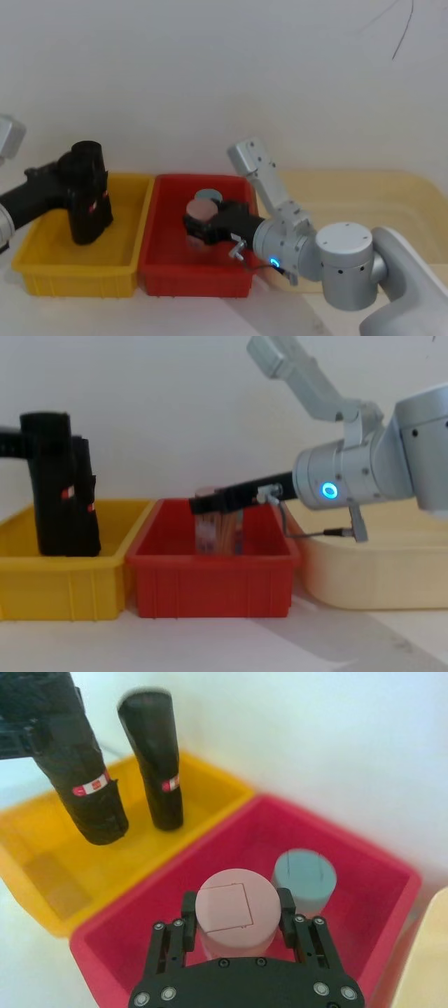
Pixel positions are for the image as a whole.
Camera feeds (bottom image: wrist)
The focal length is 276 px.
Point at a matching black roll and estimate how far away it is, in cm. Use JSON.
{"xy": [150, 763], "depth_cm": 28.4}
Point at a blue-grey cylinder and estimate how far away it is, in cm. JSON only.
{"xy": [304, 875], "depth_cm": 21.6}
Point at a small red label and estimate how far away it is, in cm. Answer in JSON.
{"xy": [95, 786], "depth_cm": 23.0}
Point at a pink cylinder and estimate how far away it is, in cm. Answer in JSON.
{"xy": [234, 906], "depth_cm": 14.6}
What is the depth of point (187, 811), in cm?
38.2
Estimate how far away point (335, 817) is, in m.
0.291
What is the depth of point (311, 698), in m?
0.244
